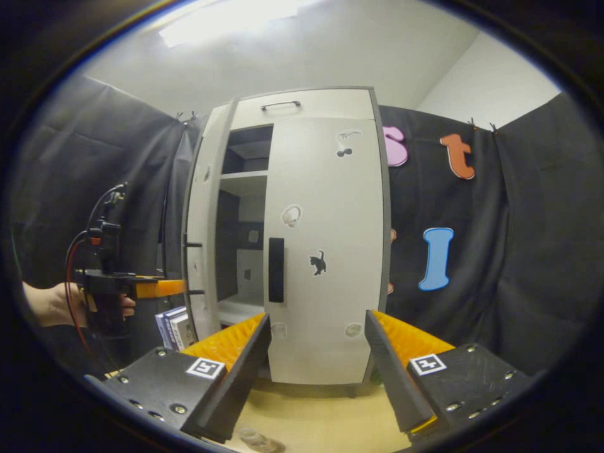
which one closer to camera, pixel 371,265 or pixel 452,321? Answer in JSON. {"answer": "pixel 371,265"}
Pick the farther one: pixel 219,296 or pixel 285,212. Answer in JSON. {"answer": "pixel 219,296"}
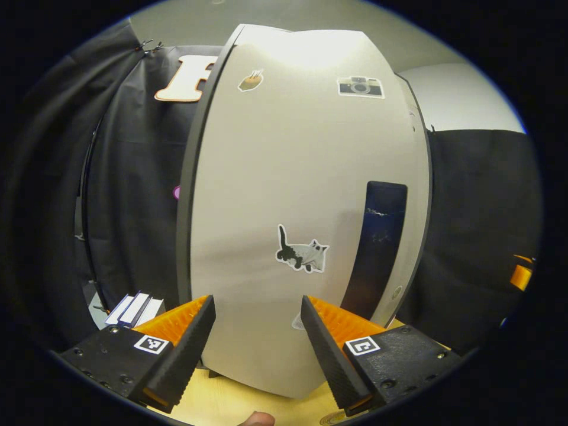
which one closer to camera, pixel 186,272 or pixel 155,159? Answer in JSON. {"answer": "pixel 186,272"}
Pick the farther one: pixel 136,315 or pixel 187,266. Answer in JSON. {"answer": "pixel 136,315"}
